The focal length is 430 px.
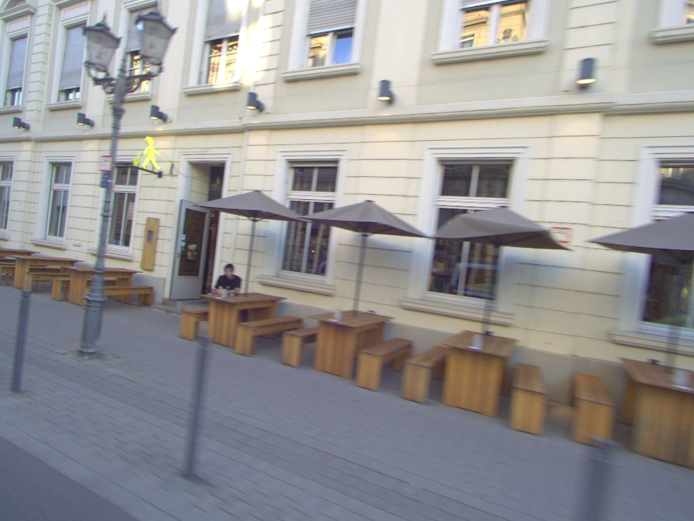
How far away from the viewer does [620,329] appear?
234 inches

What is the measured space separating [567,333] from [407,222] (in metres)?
2.82

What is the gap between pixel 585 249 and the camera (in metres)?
6.14

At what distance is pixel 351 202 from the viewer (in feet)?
25.2

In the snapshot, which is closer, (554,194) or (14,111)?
(554,194)

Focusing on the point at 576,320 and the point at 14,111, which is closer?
the point at 576,320

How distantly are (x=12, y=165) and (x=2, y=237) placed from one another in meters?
2.35

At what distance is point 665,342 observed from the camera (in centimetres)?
563

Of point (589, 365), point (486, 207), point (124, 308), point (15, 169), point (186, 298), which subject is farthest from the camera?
point (15, 169)

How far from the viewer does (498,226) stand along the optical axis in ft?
16.8

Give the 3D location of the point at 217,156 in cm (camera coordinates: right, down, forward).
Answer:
(-285, -221, 935)

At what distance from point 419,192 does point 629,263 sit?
3.08m

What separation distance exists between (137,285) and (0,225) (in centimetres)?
768

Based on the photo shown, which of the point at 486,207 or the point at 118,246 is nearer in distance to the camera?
the point at 486,207

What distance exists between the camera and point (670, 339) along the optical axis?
5.75 meters

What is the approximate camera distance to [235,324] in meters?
6.83

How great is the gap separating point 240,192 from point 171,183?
2.26 meters

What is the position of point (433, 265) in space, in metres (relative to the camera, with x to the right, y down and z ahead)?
(1.50, 0.09, 7.60)

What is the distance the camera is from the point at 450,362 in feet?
21.4

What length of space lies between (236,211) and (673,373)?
21.1ft

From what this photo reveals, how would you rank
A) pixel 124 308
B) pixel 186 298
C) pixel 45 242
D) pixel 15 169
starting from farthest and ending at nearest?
1. pixel 15 169
2. pixel 45 242
3. pixel 186 298
4. pixel 124 308

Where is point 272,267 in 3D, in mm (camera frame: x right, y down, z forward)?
(-1494, 140, 8429)

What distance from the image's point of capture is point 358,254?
756 centimetres
